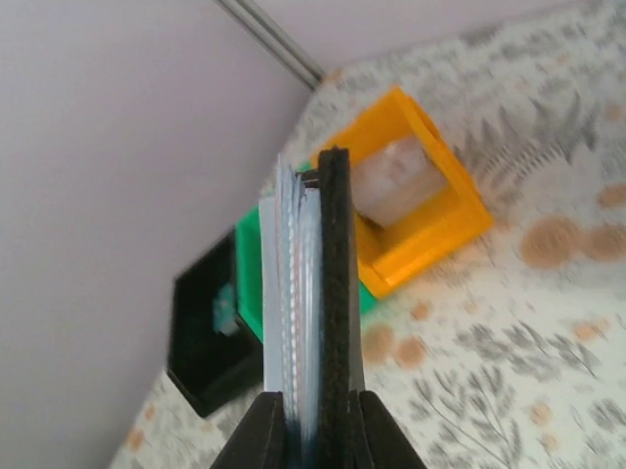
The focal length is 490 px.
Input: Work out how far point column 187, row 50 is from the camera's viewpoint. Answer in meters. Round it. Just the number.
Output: 0.71
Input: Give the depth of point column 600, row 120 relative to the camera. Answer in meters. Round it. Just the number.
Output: 0.40
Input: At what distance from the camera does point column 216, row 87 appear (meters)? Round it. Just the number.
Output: 0.74
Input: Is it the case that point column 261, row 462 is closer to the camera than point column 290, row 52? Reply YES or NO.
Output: YES.
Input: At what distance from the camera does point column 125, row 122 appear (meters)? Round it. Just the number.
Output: 0.67
